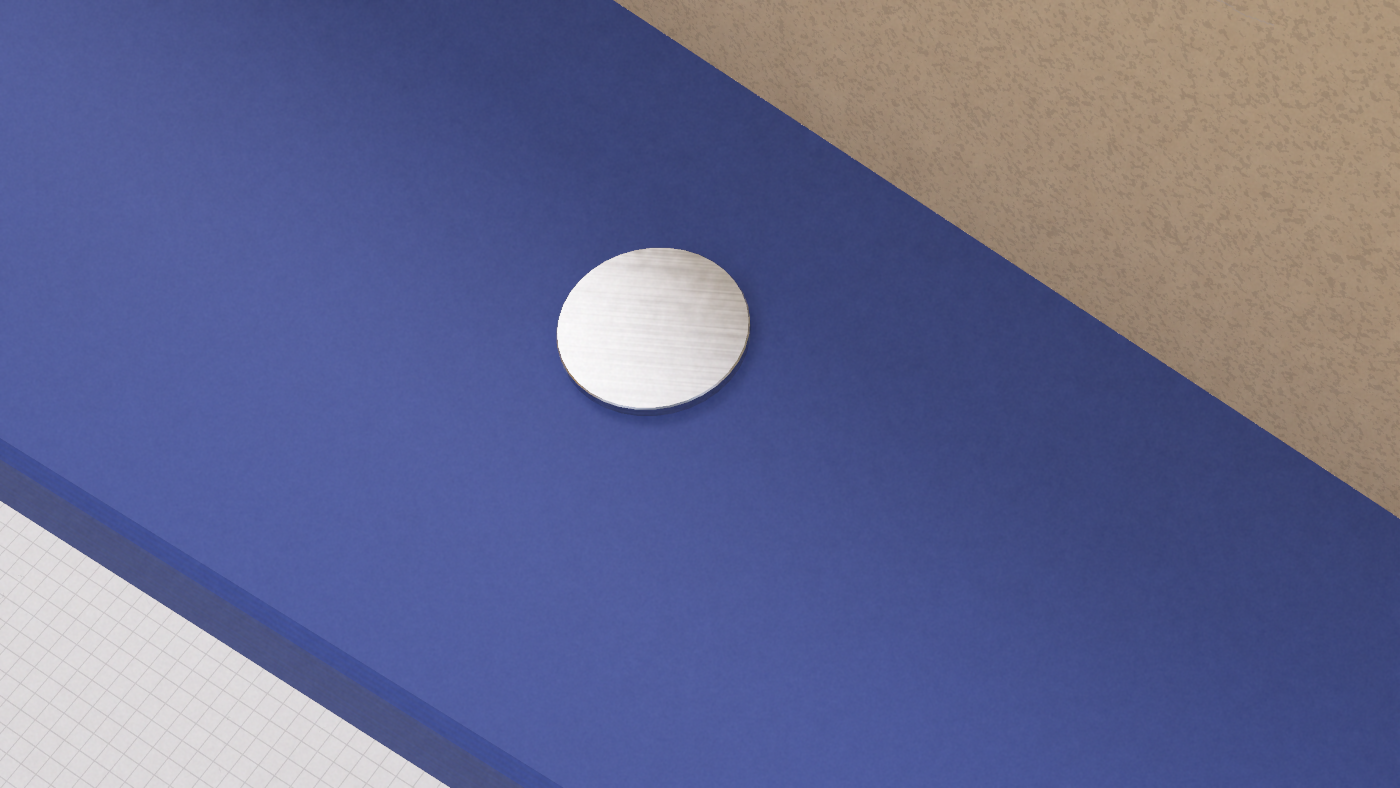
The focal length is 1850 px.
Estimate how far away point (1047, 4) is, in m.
0.204
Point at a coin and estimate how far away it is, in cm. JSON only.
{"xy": [653, 331], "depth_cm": 24.4}
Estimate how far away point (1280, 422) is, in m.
0.227
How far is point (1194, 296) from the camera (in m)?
0.222
